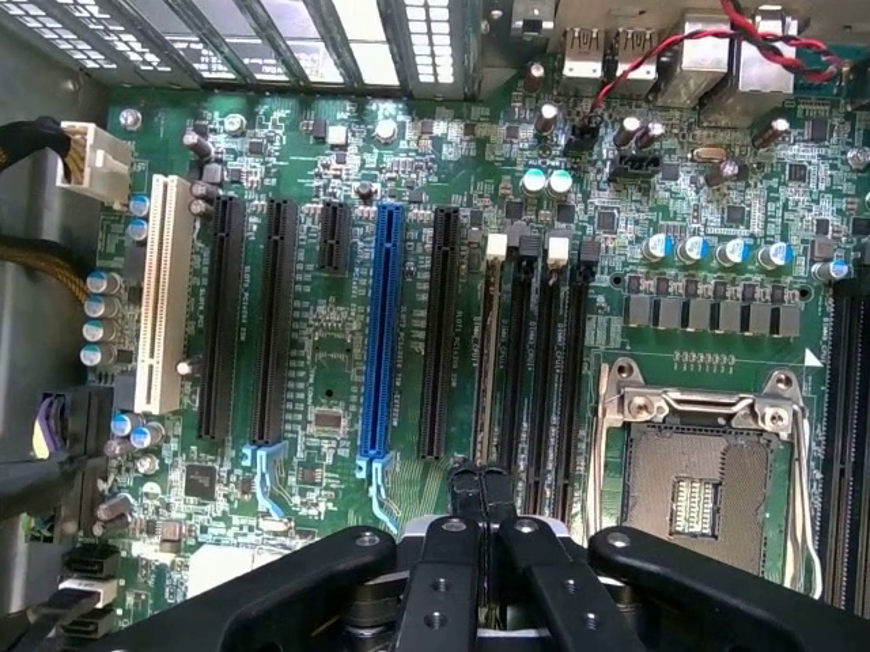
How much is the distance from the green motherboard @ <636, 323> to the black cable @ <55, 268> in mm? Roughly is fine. 208 millimetres
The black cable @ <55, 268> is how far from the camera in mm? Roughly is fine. 190 millimetres
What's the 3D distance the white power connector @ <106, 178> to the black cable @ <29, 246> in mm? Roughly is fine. 35 millimetres
